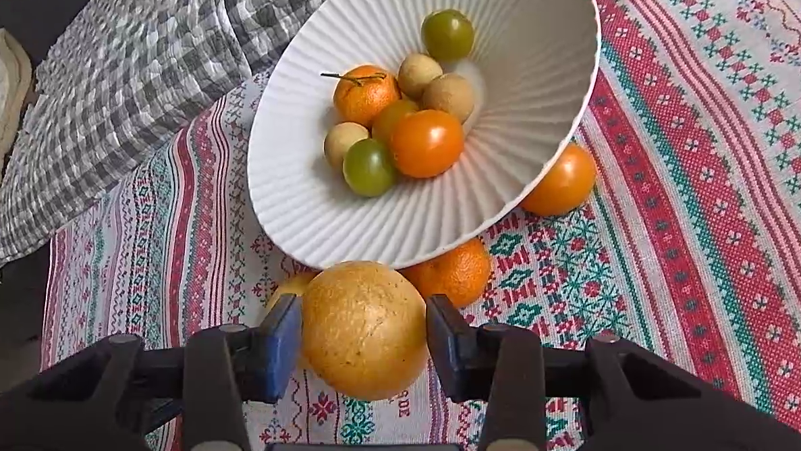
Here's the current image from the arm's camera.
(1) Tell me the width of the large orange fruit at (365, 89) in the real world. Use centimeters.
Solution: 3 centimeters
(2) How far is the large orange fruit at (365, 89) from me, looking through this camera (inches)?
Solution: 10 inches
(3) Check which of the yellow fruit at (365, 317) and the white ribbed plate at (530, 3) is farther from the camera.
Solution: the white ribbed plate
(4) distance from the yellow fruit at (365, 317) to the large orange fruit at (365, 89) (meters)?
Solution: 0.17 meters
